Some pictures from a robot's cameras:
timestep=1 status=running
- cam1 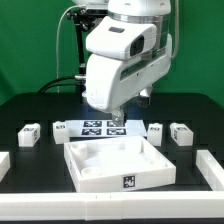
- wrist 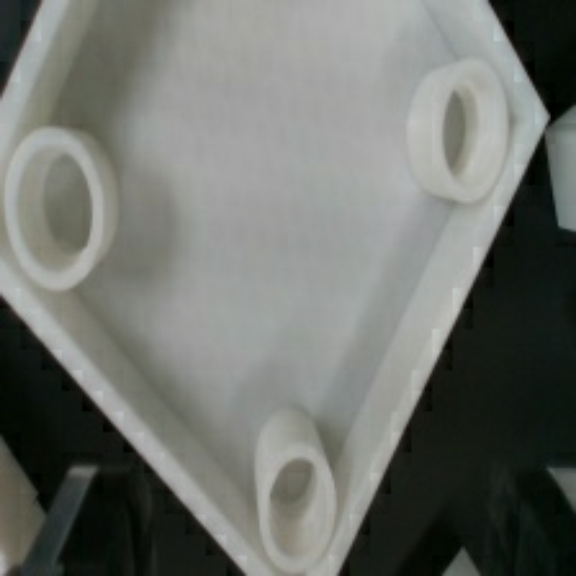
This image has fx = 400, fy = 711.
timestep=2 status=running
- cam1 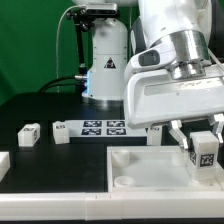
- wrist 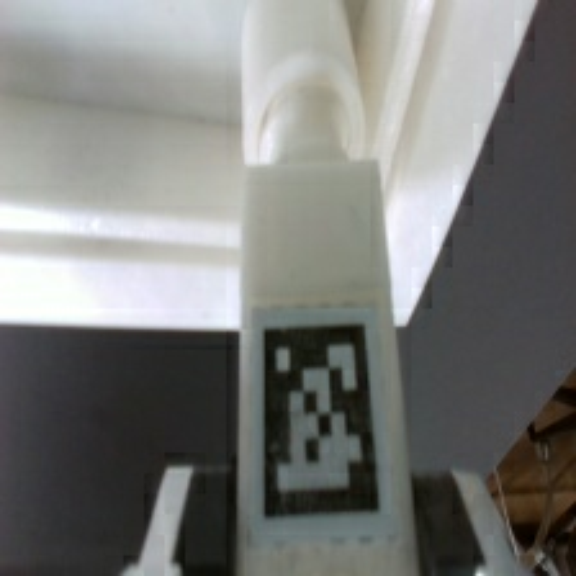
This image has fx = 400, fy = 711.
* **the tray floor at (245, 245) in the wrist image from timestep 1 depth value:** 7.2 inches
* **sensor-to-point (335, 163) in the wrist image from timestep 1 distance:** 7.3 inches
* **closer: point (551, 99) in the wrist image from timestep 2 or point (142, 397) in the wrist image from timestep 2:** point (551, 99) in the wrist image from timestep 2
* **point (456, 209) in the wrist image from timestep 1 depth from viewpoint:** 7.6 inches
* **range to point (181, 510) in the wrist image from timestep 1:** 7.5 inches
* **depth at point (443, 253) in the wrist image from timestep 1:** 7.5 inches
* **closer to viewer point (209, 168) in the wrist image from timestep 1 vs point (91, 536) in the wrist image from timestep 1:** point (91, 536) in the wrist image from timestep 1
